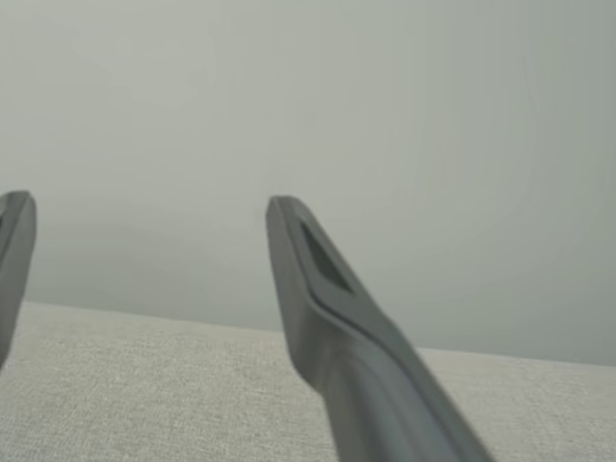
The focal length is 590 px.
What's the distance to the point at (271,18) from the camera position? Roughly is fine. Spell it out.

Fifty-five centimetres

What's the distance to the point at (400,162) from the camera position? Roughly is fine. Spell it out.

Sixty-one centimetres

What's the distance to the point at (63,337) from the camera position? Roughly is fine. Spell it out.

Forty-two centimetres

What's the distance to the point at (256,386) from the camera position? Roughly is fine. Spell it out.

Forty-one centimetres

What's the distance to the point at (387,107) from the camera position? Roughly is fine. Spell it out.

Fifty-nine centimetres

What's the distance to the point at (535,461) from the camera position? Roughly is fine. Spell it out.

Thirty-nine centimetres

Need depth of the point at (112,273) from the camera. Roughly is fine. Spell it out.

Sixty-nine centimetres

